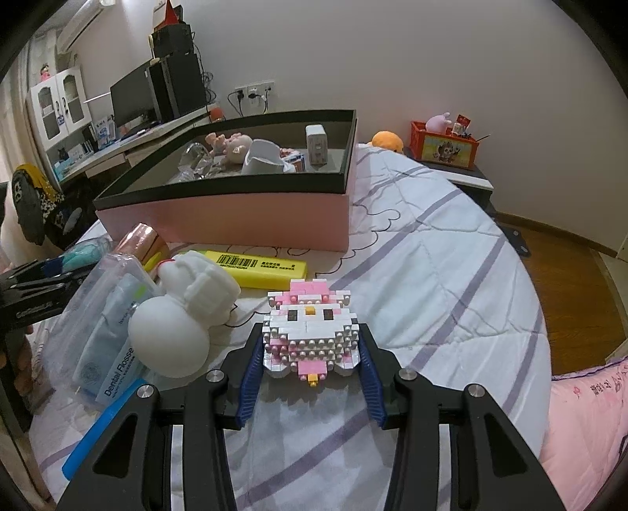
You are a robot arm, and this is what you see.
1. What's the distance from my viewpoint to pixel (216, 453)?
~4.4 centimetres
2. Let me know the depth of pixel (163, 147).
~28.1 centimetres
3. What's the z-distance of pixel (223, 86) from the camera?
~104.4 centimetres
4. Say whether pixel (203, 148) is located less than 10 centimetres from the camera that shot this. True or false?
false
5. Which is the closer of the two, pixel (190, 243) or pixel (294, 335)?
pixel (294, 335)
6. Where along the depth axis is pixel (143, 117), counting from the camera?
~111.5 centimetres
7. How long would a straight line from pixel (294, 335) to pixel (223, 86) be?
~152.1 centimetres
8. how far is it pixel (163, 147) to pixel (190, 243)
~21.4 centimetres
